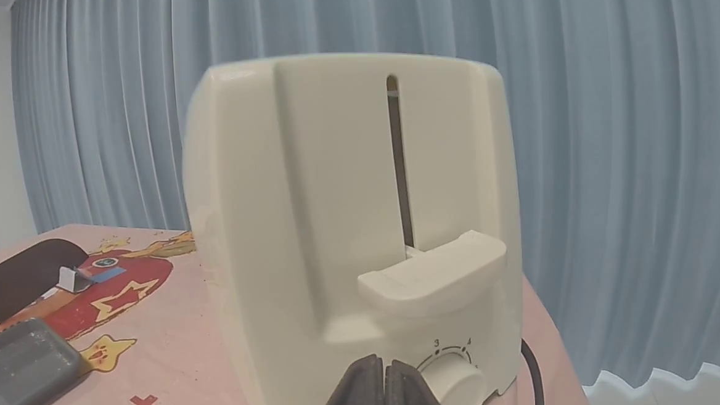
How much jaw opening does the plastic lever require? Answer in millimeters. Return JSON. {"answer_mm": 21}
